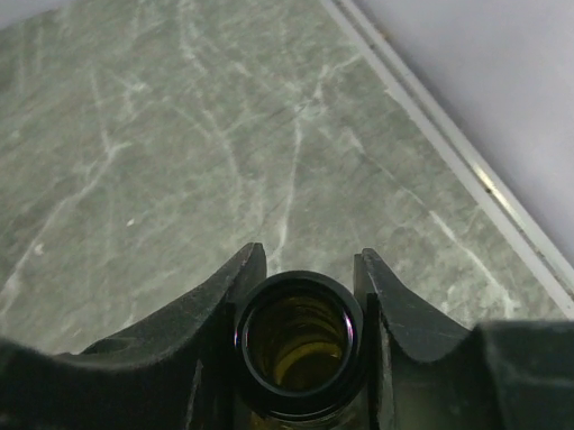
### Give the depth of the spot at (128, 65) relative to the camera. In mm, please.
491 mm.

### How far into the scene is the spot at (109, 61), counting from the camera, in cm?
49.6 cm.

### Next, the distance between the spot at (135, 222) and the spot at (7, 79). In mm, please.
214 mm.

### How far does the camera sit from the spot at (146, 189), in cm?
43.8 cm.

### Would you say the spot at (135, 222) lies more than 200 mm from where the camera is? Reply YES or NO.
YES.

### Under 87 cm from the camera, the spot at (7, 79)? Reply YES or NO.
YES.

